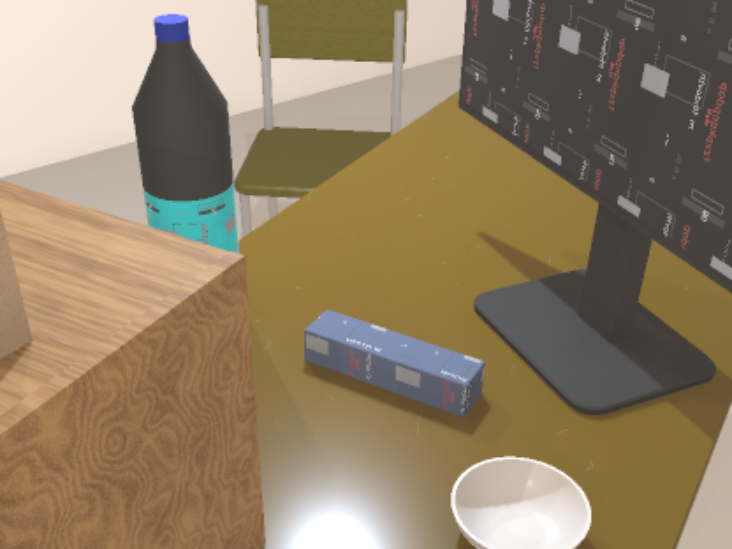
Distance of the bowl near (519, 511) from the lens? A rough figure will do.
The depth is 28 inches.

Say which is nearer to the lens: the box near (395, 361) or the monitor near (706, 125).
Going with the monitor.

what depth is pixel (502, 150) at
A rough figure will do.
About 53 inches.

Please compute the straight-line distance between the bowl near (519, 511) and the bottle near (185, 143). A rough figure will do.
They're about 17 inches apart.

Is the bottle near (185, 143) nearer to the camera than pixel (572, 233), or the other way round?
The bottle near (185, 143) sits closer.

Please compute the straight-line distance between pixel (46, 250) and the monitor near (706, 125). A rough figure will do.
About 20 inches.

